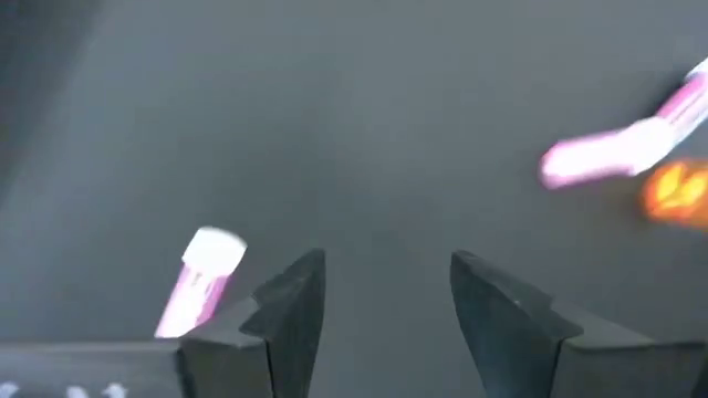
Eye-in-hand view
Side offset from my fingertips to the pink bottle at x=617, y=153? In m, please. right 0.149 metres
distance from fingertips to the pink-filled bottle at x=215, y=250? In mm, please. 121 millimetres
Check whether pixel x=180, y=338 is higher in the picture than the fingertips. no
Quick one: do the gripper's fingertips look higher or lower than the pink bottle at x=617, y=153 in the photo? lower
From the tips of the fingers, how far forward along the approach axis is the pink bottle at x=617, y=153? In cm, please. 11.9 centimetres
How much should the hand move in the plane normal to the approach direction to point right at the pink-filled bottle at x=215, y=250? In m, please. left 0.087 metres, down 0.035 metres
